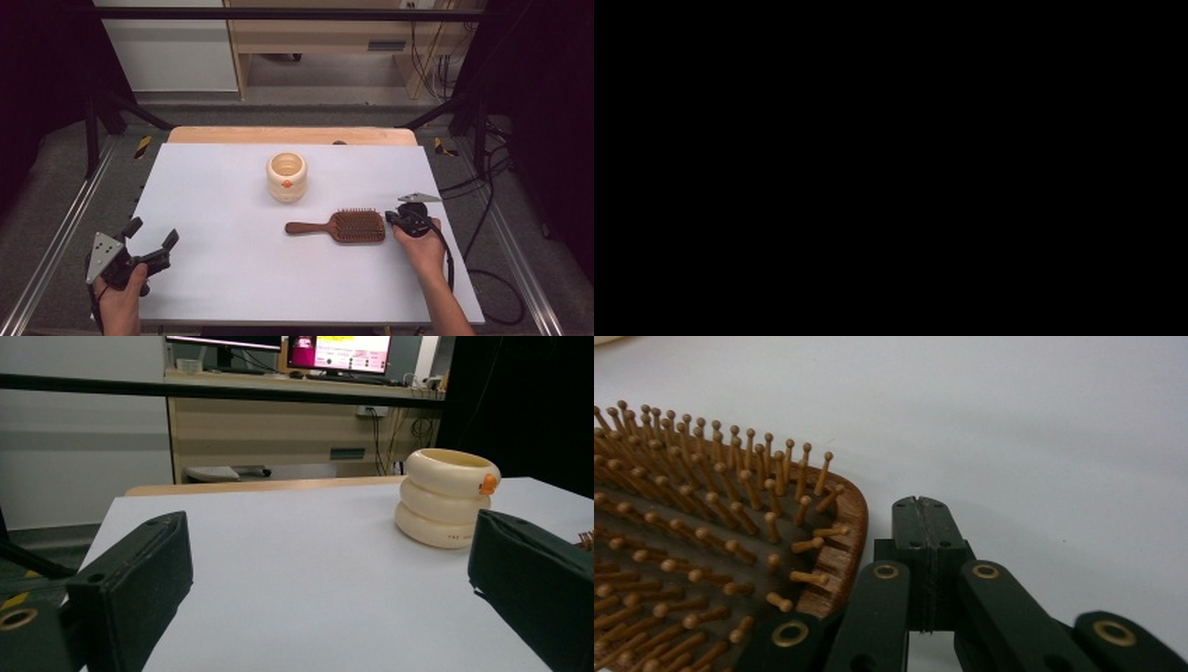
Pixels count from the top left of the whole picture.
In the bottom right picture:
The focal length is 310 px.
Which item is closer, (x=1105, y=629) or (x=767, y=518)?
(x=1105, y=629)

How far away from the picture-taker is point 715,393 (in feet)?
0.535

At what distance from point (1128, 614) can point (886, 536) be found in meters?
0.086

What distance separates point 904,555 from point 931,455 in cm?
7.2

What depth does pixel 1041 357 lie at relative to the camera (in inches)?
6.34

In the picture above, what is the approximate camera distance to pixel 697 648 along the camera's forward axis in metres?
0.081

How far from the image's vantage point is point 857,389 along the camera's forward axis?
0.518ft

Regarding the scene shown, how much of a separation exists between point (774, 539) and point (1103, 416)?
15.1 cm

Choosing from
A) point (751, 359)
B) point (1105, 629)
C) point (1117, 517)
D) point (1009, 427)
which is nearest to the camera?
point (1105, 629)

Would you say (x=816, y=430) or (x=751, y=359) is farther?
(x=751, y=359)

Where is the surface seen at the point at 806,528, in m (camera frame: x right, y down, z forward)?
(-0.029, 0.009, 0.105)

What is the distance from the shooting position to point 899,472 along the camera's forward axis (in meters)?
0.132

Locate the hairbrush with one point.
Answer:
(721, 546)

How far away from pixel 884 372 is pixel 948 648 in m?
0.135

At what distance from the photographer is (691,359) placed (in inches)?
7.05

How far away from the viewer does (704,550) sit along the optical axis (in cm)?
9.3

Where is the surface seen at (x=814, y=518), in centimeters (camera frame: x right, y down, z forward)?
(-2.6, 0.5, 10.6)

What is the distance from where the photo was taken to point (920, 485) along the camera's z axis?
5.07 inches
